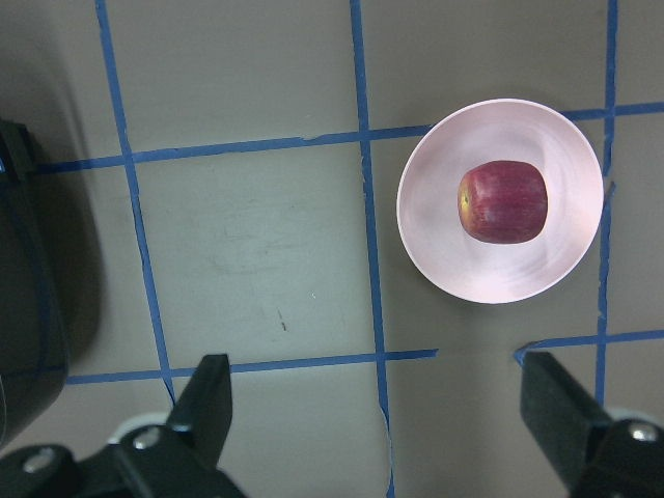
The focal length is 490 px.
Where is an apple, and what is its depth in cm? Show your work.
Pixel: (503, 202)
Edges: (458, 202), (547, 202)
Size in the image = 547 - 458 = 89 px
Physical size: about 7.6 cm
Depth = focal length * physical size / size in the image = 490 * 7.6 / 89 = 41.8 cm
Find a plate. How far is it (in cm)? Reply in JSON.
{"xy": [436, 250], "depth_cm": 48.9}
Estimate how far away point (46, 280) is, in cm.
45.7
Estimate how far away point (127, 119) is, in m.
0.475
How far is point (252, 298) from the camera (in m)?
0.514
